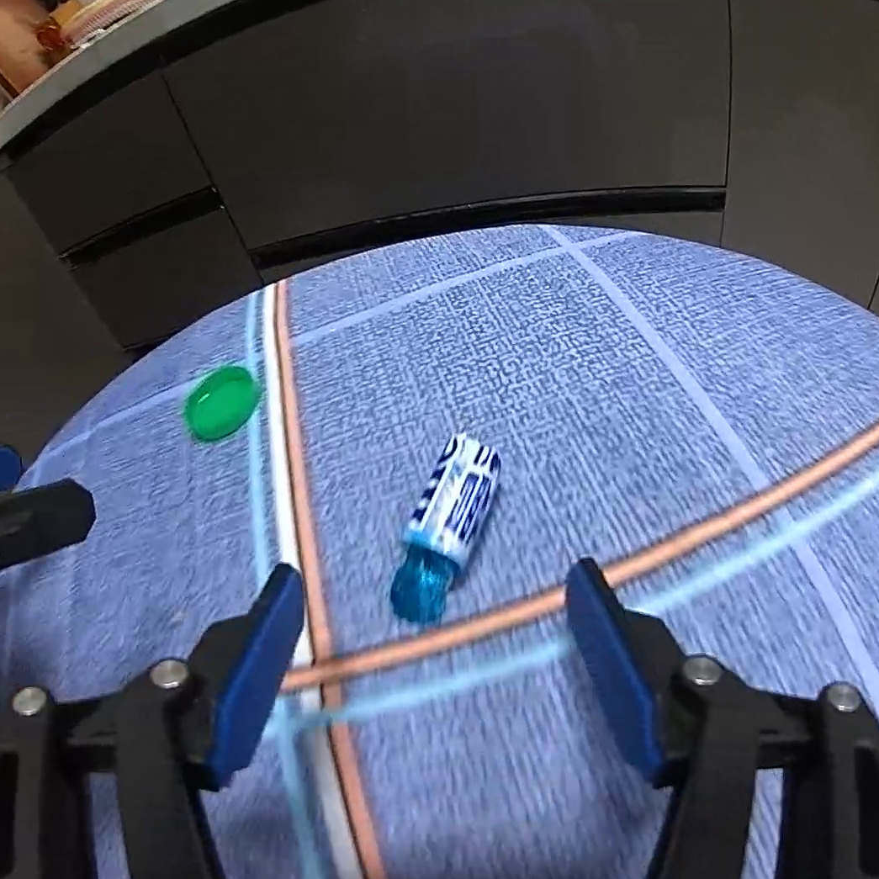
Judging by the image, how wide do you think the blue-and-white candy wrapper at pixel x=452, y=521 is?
0.8 inches.
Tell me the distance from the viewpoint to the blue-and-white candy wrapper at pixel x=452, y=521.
5.6 inches.
